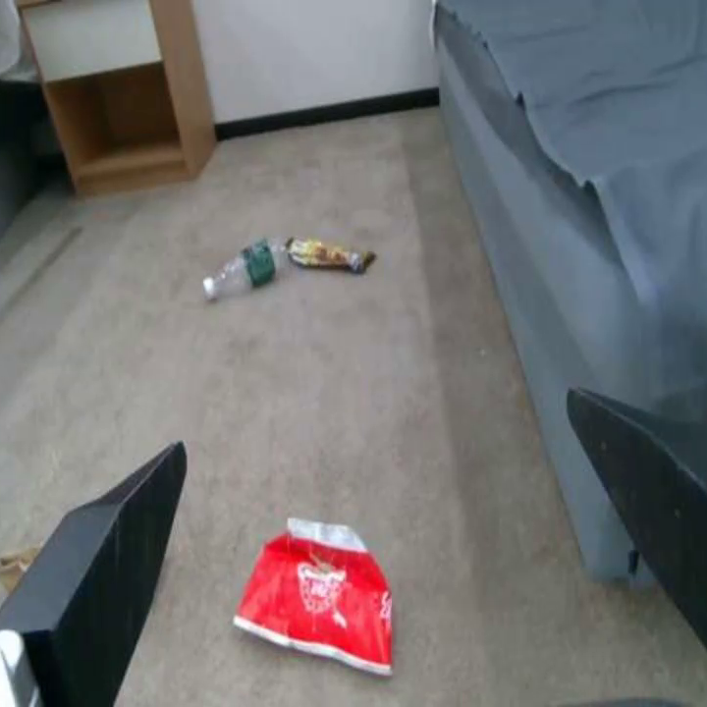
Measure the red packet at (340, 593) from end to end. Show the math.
Real size ≈ 15.0 cm
Edges: (253, 568), (391, 609)
Size in the image = √((391 − 253)² + (609 − 568)²) = 144 px
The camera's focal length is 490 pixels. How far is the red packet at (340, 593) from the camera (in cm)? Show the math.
Depth = focal length × real size ÷ size in the image = 490 × 15.0 ÷ 144 = 51.0 cm
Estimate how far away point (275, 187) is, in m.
1.373
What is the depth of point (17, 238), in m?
1.393
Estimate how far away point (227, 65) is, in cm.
165.9
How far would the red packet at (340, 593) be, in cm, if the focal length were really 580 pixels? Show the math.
Depth = focal length × real size ÷ size in the image = 580 × 15.0 ÷ 144 = 60.4 cm
